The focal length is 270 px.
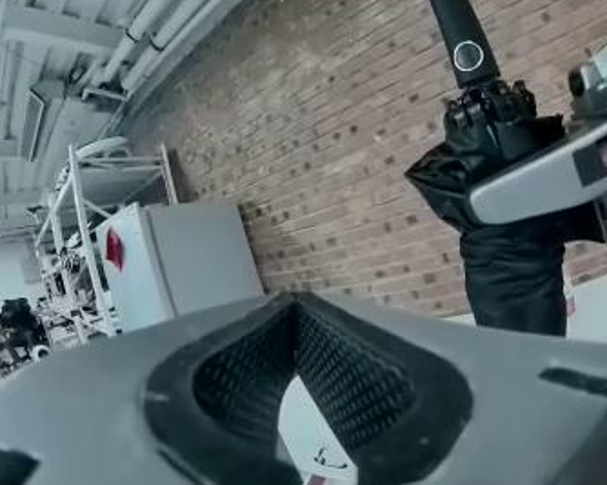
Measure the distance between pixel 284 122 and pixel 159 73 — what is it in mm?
1230

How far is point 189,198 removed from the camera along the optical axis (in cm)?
168.9

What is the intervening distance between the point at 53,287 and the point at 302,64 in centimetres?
424.2

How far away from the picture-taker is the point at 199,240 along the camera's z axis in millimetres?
1152

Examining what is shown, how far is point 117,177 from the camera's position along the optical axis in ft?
4.851

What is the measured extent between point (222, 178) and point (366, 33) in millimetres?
1066

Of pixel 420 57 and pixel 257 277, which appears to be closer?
pixel 420 57

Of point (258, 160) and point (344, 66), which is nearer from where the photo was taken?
point (344, 66)

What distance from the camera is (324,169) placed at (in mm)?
1151

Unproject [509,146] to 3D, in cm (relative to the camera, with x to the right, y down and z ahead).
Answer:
(12.5, -4.9, 13.7)

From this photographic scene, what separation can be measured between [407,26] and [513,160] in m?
1.035

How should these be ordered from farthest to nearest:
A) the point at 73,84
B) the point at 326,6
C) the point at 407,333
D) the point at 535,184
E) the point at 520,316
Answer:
the point at 73,84
the point at 326,6
the point at 520,316
the point at 535,184
the point at 407,333

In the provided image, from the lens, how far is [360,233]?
1150 millimetres

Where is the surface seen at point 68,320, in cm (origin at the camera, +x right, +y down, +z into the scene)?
(-281.6, 115.3, 282.8)

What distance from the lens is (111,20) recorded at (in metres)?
1.188

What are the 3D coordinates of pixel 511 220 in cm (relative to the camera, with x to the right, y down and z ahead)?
(11.5, -0.6, 13.5)

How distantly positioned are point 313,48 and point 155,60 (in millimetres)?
1054

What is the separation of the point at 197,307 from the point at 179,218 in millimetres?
370

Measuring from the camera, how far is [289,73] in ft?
3.595

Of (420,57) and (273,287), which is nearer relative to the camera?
(420,57)

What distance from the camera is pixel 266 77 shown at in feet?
3.821

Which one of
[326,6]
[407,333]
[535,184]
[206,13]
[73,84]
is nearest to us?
[407,333]

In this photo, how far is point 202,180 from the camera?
158.3cm
